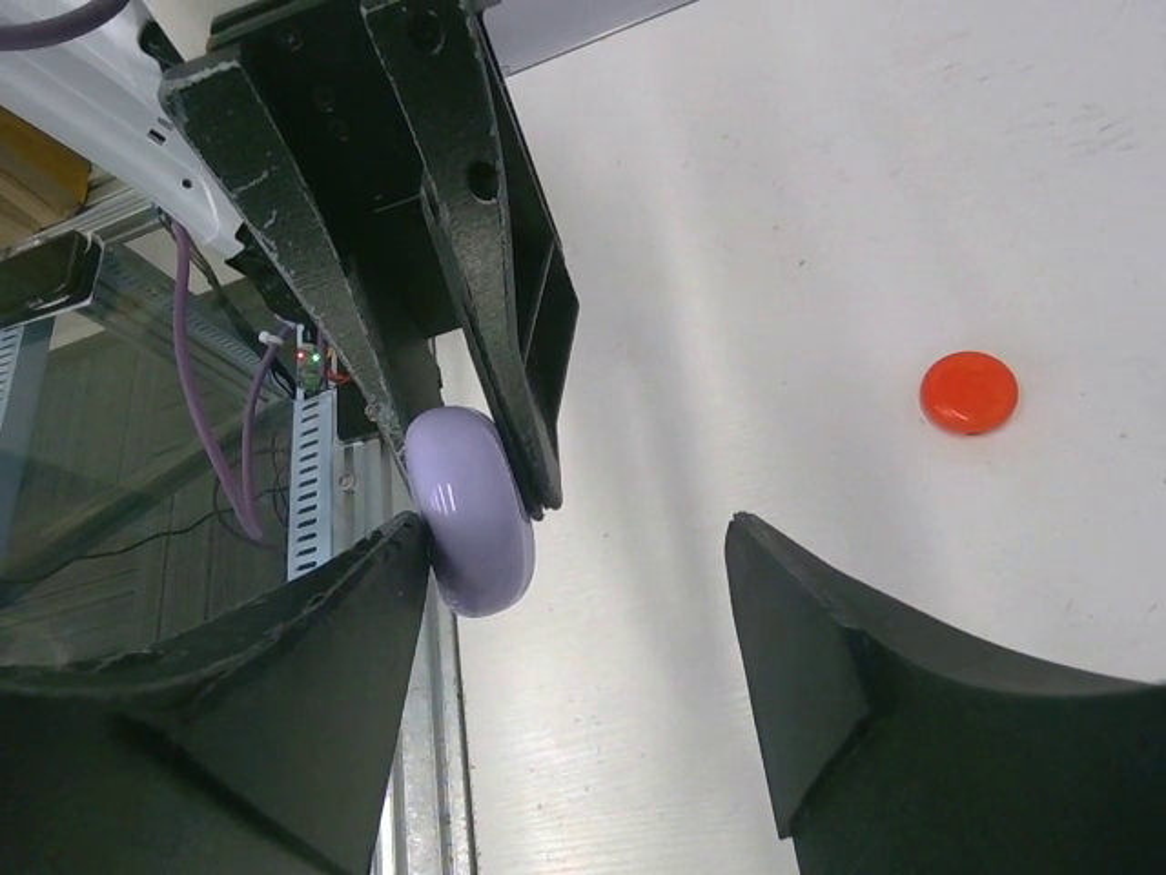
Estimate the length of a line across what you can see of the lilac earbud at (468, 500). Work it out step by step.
Physical span ≈ 4.8 cm
Endpoints: (443, 408), (500, 611)
Apparent span = √((500 - 443)² + (611 - 408)²) = 211 px
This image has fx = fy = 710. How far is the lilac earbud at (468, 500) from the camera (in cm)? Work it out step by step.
Distance from the camera = focal length × physical span / apparent span = 710 × 4.8 / 211 = 16.2 cm
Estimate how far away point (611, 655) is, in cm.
41.5
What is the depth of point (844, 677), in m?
0.083
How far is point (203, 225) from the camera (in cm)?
42.0
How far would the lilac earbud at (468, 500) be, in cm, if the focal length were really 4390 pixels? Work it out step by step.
Distance from the camera = focal length × physical span / apparent span = 4390 × 4.8 / 211 = 99.9 cm
